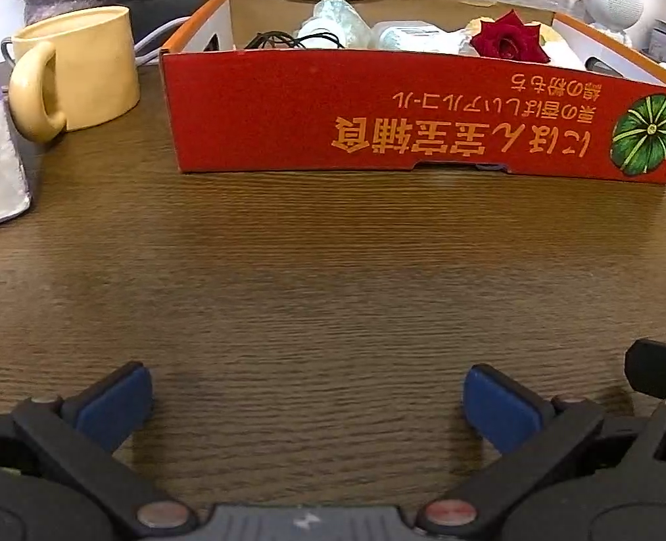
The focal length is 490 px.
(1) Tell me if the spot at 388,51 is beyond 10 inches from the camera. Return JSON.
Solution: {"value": false}
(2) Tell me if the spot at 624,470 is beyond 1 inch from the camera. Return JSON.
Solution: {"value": true}
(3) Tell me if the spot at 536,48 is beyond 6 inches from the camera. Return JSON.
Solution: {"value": true}
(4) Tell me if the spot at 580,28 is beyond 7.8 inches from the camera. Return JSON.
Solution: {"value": true}
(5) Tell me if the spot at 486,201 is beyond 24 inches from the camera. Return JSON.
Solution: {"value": false}
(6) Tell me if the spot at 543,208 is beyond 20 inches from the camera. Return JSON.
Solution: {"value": false}
